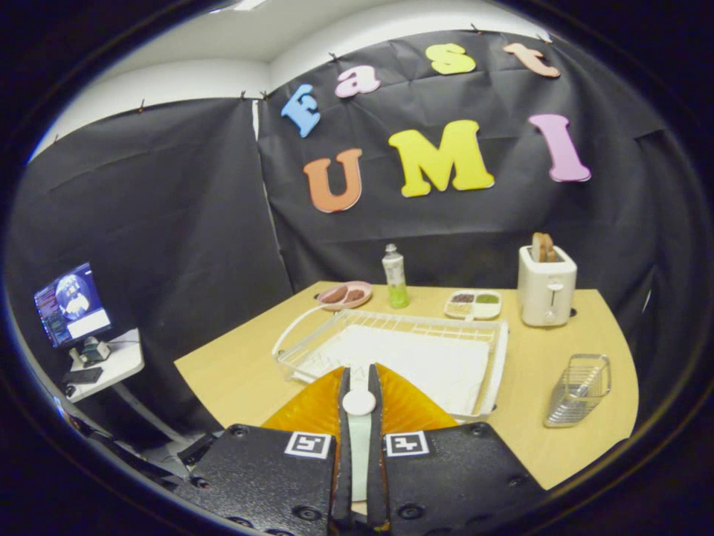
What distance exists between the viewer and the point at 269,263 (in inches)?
44.66

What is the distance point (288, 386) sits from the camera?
397 mm

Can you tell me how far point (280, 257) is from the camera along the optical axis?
3.888 ft

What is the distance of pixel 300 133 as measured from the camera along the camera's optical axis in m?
0.959

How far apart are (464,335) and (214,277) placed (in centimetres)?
97.3

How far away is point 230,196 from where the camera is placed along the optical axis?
3.091 feet

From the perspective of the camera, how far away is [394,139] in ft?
2.610

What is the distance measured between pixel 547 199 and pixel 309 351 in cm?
90.5

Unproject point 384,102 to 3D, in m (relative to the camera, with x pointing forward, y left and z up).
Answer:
(0.752, -0.106, 0.788)

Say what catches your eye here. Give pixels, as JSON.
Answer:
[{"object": "dish rack", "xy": [500, 350]}, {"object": "spoon", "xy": [360, 417]}]

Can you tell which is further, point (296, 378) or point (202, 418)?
point (202, 418)

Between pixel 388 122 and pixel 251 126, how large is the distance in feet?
2.421

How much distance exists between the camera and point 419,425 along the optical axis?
0.242 feet

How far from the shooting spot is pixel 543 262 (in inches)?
17.75

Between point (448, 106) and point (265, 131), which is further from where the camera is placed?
point (265, 131)

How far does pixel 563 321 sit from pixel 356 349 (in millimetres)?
502

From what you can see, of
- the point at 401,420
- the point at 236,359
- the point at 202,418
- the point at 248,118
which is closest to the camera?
the point at 401,420

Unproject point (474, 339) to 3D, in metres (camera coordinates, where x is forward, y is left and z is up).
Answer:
(0.440, -0.248, -0.172)
